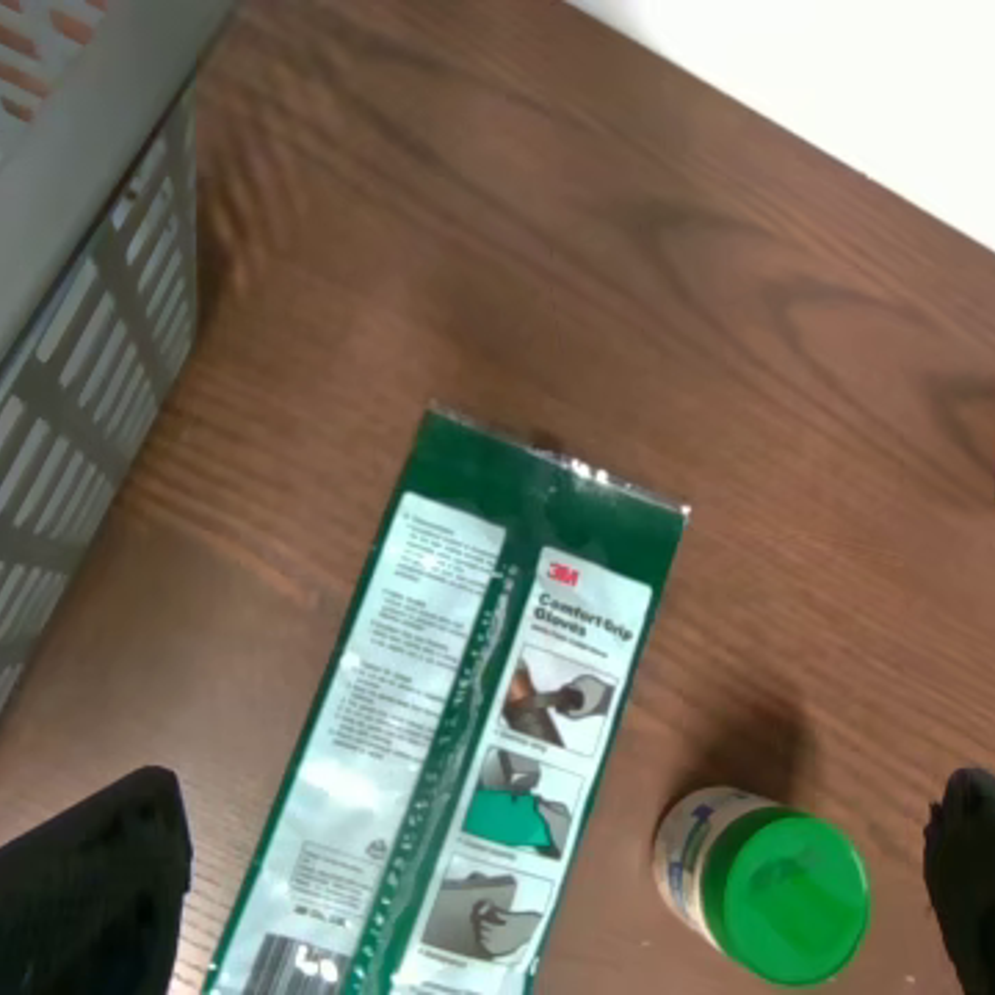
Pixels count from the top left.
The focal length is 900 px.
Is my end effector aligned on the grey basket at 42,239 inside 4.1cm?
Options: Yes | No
No

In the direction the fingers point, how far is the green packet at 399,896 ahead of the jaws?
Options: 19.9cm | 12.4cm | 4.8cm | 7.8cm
19.9cm

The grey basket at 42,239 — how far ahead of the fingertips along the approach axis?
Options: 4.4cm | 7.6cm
7.6cm

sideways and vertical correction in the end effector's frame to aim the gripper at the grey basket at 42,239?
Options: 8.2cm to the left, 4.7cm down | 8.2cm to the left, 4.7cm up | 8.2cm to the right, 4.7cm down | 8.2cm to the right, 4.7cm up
8.2cm to the left, 4.7cm up

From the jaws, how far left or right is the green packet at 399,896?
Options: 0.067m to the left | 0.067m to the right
0.067m to the left

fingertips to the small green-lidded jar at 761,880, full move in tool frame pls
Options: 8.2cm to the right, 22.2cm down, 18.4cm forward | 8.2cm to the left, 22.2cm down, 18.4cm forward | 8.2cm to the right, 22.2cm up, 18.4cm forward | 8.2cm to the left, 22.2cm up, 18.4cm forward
8.2cm to the right, 22.2cm down, 18.4cm forward

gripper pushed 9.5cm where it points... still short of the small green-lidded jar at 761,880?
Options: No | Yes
Yes

